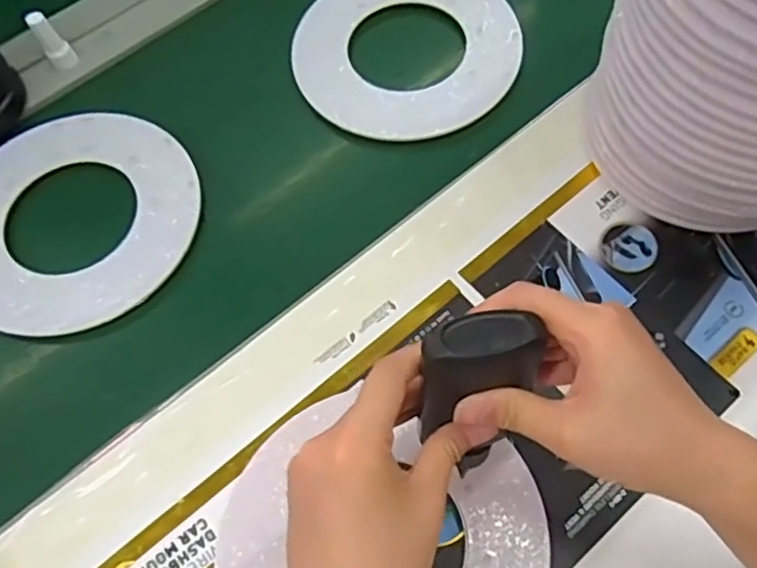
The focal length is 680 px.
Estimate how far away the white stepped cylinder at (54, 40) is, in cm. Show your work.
Endpoints: (26, 14), (72, 67)
Real size ≈ 6.0 cm
Size in the image = sqrt((72 - 26)^2 + (67 - 14)^2) = 70 px
Distance from the camera = focal length * real size / size in the image = 680 * 6.0 / 70 = 58.3 cm
